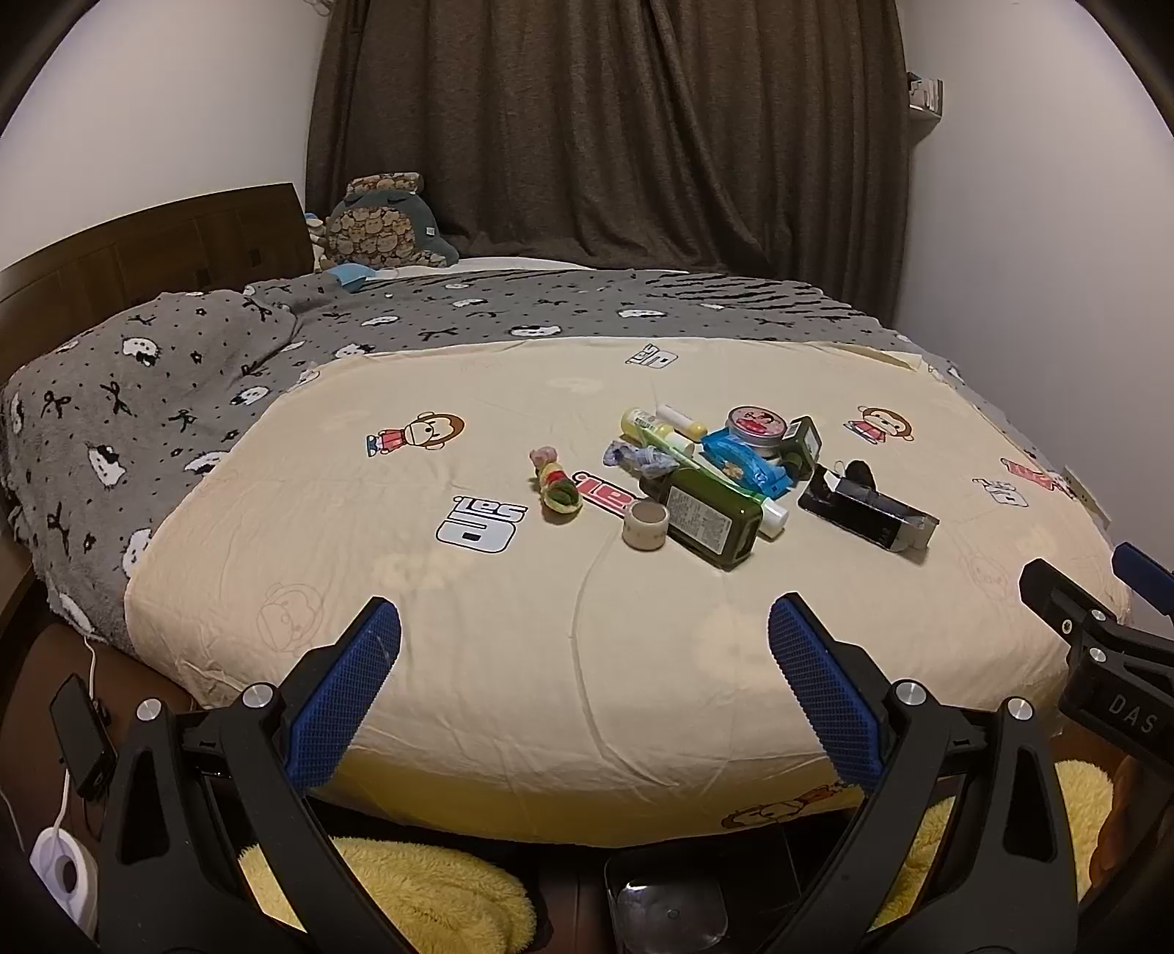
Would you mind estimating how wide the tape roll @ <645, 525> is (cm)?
3.5 cm
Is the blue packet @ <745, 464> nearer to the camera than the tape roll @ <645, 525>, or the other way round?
the tape roll
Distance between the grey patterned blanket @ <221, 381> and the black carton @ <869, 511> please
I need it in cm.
102.7 cm
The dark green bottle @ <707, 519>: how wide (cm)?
5.5 cm
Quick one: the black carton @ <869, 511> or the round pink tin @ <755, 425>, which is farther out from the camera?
the round pink tin
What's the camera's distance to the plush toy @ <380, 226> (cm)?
141.2 cm
